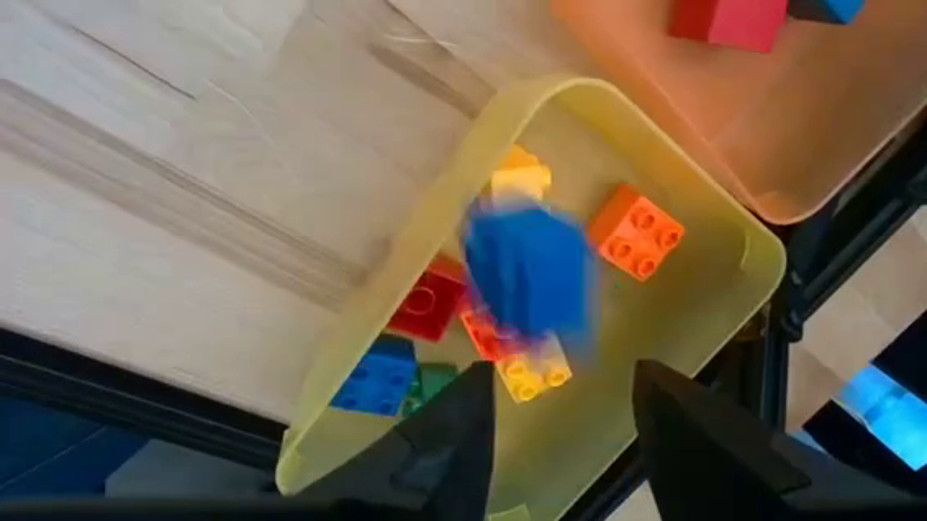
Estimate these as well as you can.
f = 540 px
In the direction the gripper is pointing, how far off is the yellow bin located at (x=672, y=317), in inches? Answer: Roughly 5.5in.
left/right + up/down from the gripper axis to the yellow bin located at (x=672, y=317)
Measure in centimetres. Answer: 6.1cm right, 4.4cm down.
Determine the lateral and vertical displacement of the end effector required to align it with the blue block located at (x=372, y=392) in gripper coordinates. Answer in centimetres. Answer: 7.8cm left, 6.9cm down.
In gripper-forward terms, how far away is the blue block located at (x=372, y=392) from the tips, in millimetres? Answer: Roughly 112mm.
